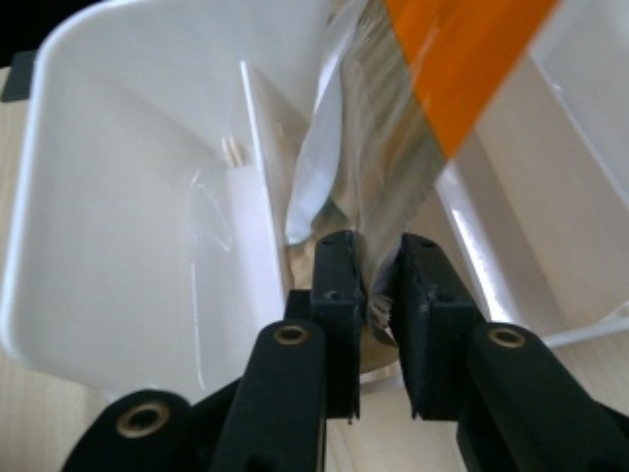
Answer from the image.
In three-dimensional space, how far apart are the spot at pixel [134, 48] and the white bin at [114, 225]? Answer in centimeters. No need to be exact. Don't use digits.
Seven centimetres.

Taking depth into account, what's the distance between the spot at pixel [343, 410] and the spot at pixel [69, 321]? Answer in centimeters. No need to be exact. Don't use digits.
Eight centimetres.

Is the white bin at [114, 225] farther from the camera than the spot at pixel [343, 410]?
Yes.

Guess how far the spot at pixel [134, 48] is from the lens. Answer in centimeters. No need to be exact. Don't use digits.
Sixteen centimetres.

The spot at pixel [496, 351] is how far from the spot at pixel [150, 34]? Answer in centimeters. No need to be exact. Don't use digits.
Sixteen centimetres.

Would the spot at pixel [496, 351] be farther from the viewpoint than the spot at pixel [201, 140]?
No.

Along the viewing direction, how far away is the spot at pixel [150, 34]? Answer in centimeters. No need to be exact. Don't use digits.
Sixteen centimetres.

